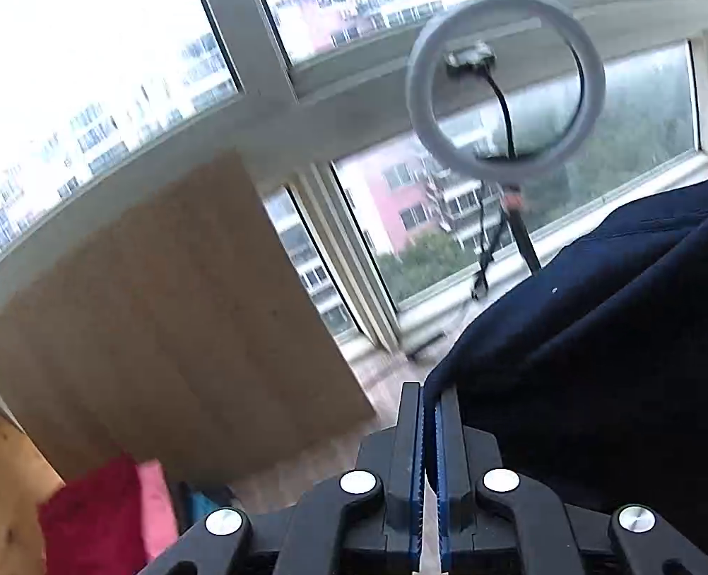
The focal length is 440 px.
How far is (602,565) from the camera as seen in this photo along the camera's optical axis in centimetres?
5.5

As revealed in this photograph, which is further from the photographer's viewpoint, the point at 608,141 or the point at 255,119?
the point at 608,141

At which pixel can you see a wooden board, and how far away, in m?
(169, 311), 0.588 m

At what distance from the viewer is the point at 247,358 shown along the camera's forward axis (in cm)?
62.9

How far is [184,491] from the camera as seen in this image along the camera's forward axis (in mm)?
517

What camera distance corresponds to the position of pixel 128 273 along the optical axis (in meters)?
0.559

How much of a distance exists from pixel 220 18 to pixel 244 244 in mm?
333

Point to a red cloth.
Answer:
(98, 537)

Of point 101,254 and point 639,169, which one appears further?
point 639,169

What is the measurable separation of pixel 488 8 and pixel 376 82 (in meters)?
0.189

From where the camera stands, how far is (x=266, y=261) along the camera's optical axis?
587mm

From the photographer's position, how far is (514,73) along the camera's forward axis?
0.590 metres

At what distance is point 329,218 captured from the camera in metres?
0.679

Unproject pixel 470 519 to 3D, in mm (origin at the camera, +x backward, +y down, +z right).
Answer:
(-69, 43, 19)

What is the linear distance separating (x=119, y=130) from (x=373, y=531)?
2.403 ft

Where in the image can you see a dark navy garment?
[684, 338]

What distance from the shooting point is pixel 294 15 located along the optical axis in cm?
58.5

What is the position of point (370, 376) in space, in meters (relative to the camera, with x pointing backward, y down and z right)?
(-0.701, 0.144, 0.025)

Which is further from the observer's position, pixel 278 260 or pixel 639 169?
pixel 639 169

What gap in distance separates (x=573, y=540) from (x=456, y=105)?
649 mm
